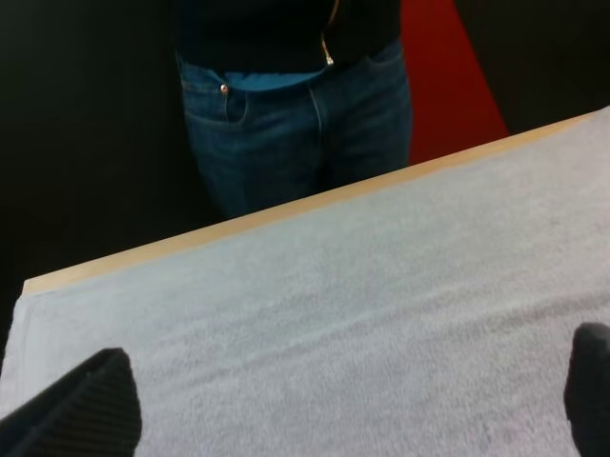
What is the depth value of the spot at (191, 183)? About 104.2 centimetres.
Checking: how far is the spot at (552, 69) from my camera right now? Estimated at 115.6 centimetres.
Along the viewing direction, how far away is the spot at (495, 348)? 53.6 centimetres or so.
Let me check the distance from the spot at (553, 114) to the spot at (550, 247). ~66.0 centimetres
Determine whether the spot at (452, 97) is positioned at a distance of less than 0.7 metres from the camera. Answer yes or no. No
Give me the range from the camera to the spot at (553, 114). About 120.2 centimetres from the camera.
